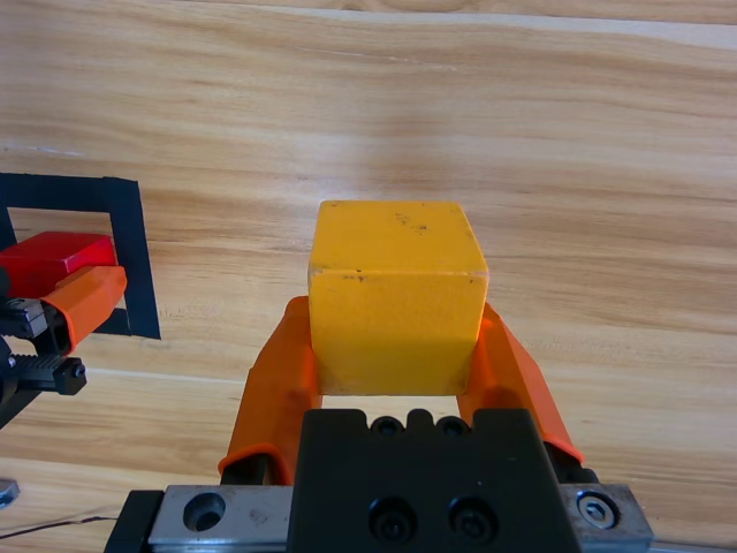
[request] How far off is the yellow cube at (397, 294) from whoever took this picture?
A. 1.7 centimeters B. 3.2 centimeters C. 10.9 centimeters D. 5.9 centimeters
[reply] C.
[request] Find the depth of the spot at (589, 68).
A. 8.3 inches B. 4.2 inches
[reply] A.
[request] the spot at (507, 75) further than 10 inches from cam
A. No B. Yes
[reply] A.
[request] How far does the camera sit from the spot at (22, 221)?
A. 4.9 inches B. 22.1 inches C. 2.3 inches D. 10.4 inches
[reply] D.
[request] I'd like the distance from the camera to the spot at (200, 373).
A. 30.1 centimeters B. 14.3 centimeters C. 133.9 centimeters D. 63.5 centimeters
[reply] A.
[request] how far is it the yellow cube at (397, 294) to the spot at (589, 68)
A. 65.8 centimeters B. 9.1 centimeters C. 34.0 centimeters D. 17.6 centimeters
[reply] D.
